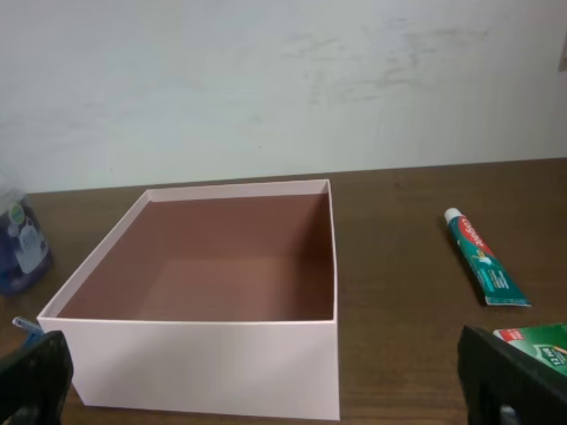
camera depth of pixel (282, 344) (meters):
0.221
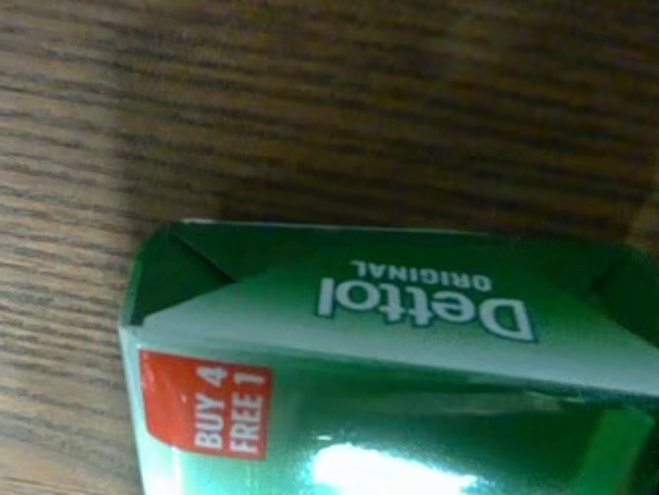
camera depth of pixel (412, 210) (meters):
0.080
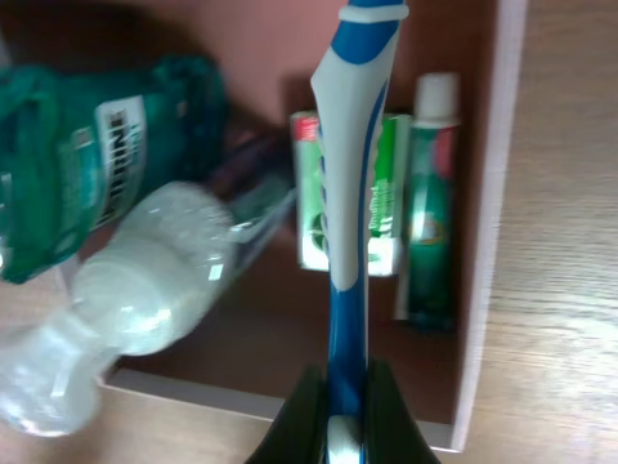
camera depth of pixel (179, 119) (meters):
0.204
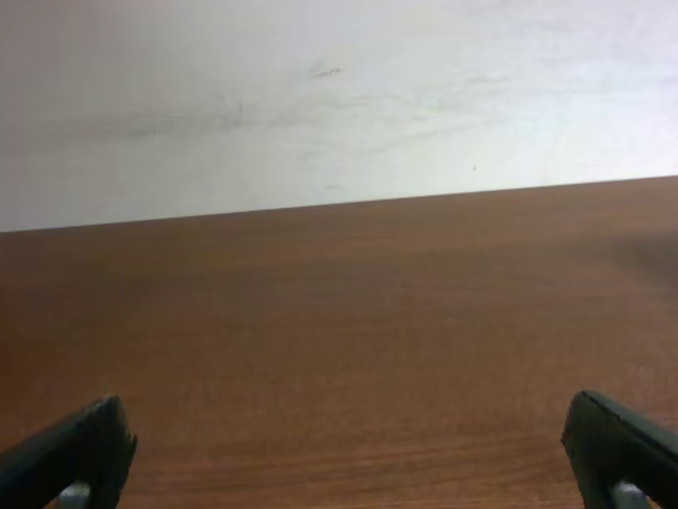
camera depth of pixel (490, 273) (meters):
0.445
